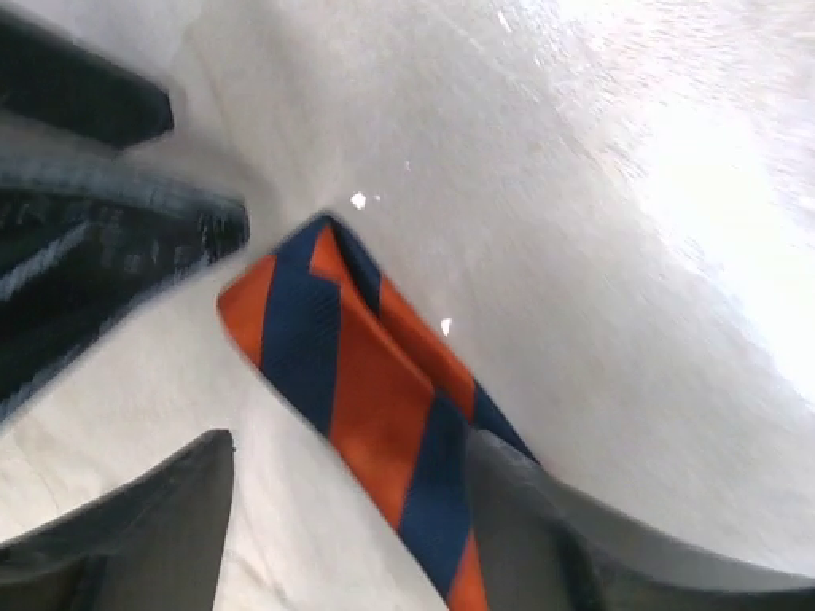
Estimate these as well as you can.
Query: Tool tip moves 30mm along its heading. Still short of the orange-and-dark-blue diagonally striped fabric necktie @ [325, 325] afterwards?
Result: no
Query: sideways offset the orange-and-dark-blue diagonally striped fabric necktie @ [325, 325] vs gripper
(in mm) Number only. Positive means left.
Result: 5
